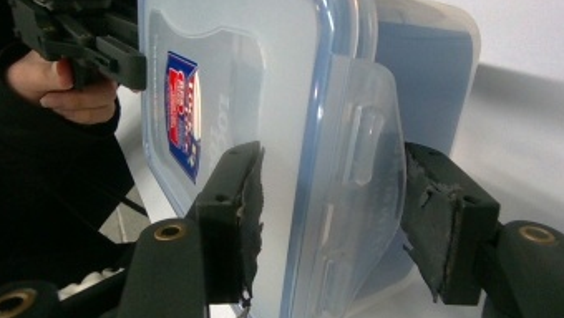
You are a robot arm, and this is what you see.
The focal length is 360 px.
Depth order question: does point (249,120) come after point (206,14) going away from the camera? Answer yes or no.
no
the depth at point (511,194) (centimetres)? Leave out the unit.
14.0
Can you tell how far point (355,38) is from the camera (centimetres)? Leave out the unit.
7.1
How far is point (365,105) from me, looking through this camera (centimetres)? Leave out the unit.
7.7
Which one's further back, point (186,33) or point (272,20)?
point (186,33)
